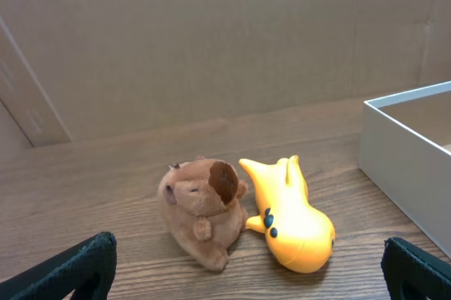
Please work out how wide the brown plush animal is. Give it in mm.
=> The brown plush animal: about 101 mm.
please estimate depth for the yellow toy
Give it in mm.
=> Maybe 236 mm.
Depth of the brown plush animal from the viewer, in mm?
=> I'd estimate 245 mm.
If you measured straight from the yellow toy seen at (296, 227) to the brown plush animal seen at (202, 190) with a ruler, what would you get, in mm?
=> Straight line: 90 mm.
